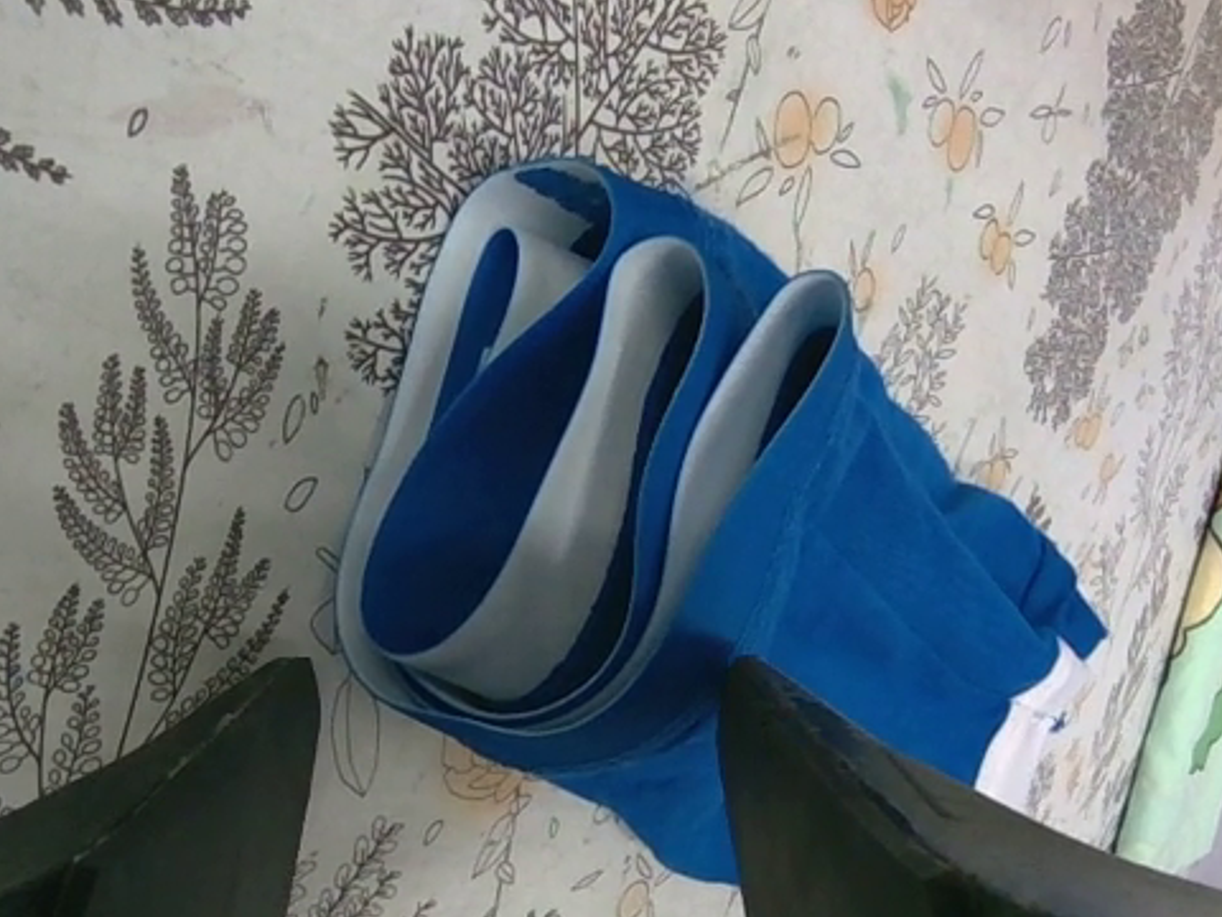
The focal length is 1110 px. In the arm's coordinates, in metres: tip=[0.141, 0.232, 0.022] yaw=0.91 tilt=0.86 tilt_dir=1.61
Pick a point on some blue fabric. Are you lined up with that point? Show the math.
Blue fabric: pixel (879, 576)
Spot straight below the gripper: (506, 662)
Gap right in the image ≈ 0.084 m
Gap up in the image ≈ -0.010 m, ignoring height (the point only appears above the landing spot because of the viewpoint)
Image right, in the arm's axes = (cos(yaw), sin(yaw)) = (cos(0.91), sin(0.91)) = (0.614, 0.790)
Image up, in the arm's axes = (-sin(yaw), cos(yaw)) = (-0.790, 0.614)
Move = gap right * image right + gap up * image up = 0.084 * (0.614, 0.790) + (-0.010) * (-0.790, 0.614) = (0.059, 0.060) m
New position = tip + move = (0.141, 0.232) + (0.059, 0.060) = (0.200, 0.292) m
Length of the move = sqrt(0.059^2 + 0.060^2) = 0.084 m
Lined up (within 0.02 m)? 0.084 >= 0.02, so no
